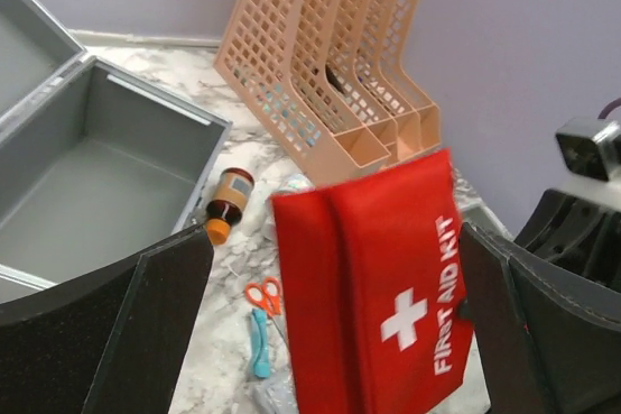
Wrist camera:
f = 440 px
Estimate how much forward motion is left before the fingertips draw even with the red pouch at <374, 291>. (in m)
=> 0.025 metres
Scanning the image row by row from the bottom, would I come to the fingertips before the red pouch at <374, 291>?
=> no
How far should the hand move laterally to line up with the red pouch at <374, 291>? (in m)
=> 0.018 metres to the right
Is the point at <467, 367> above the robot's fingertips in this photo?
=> no
